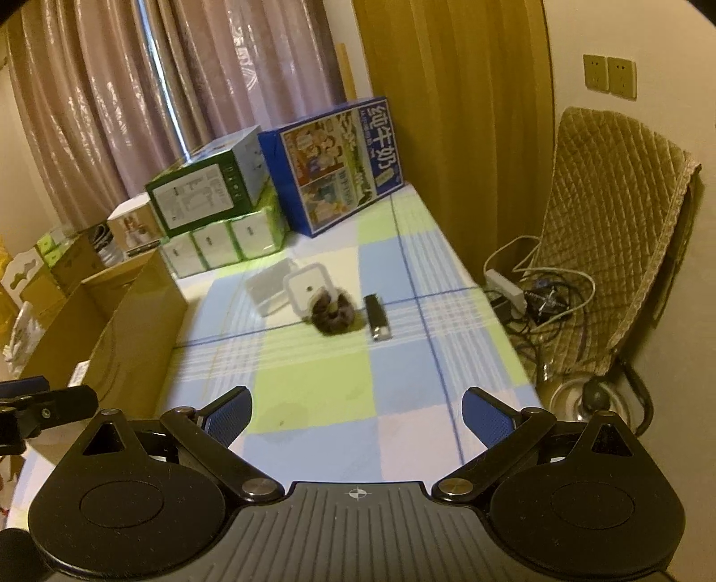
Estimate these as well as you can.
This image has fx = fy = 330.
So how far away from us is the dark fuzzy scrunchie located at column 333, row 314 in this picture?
Approximately 0.436 m.

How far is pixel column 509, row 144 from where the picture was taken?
Approximately 0.764 m.

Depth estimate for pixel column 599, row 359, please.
Approximately 0.642 m.

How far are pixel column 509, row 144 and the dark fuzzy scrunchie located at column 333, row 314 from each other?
Approximately 0.715 m.

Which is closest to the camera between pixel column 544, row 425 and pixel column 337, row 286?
Pixel column 544, row 425.

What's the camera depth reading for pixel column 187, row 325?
Approximately 0.533 m.

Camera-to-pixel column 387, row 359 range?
Approximately 0.394 m.

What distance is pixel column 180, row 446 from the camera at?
Approximately 0.070 m.

